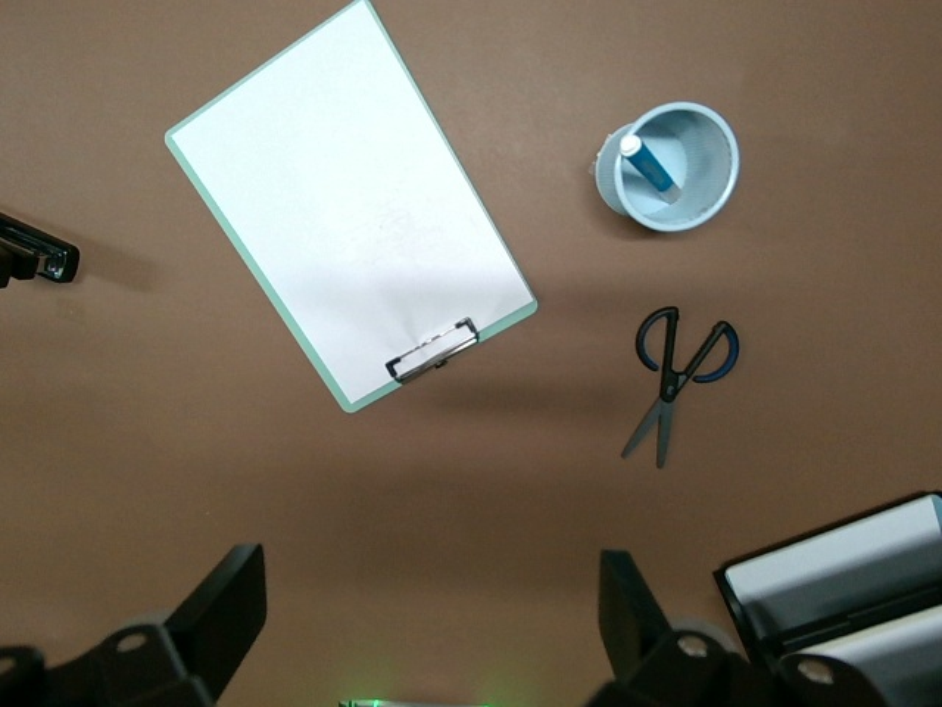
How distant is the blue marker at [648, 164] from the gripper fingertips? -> Around 371 millimetres to the blue marker at [648, 164].
